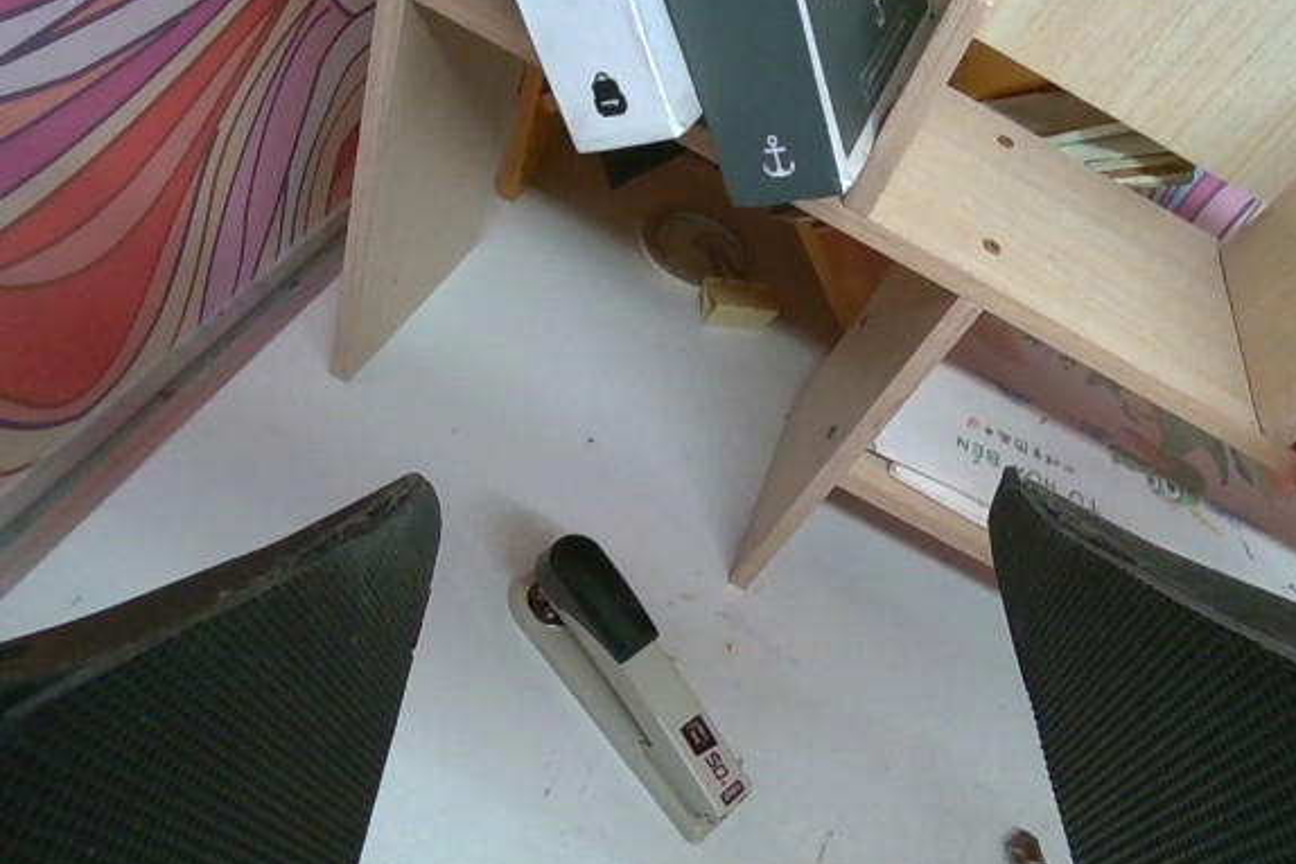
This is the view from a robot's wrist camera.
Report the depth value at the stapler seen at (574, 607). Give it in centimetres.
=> ~40.7 cm
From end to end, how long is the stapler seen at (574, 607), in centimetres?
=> ~14.2 cm
